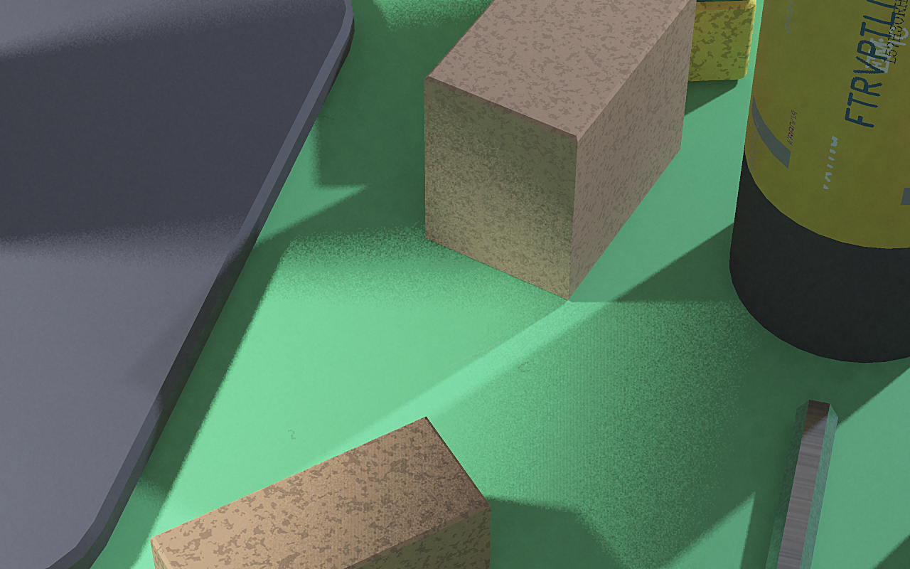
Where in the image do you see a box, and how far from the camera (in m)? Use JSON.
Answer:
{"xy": [553, 130], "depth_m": 0.510}

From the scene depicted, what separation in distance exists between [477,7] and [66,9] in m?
0.112

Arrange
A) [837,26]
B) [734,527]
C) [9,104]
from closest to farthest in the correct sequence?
[837,26] < [734,527] < [9,104]

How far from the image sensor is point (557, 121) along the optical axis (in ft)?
1.678

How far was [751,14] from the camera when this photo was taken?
58.3 cm

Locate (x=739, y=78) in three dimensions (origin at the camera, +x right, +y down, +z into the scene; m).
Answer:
(0.076, -0.055, 0.599)

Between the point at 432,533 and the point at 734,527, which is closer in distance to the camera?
the point at 432,533

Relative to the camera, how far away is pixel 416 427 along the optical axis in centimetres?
48.8

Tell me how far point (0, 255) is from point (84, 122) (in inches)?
1.92

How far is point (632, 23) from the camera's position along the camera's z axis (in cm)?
53.4

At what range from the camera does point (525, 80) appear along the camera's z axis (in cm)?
52.1

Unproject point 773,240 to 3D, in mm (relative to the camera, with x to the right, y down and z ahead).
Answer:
(74, -10, 522)

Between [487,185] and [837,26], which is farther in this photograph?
[487,185]

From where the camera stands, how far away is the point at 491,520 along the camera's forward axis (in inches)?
19.88

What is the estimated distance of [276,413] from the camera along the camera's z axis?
525 millimetres

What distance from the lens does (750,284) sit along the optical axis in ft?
1.773

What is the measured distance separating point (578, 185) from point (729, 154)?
0.076m

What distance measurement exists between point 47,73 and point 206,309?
0.094 metres
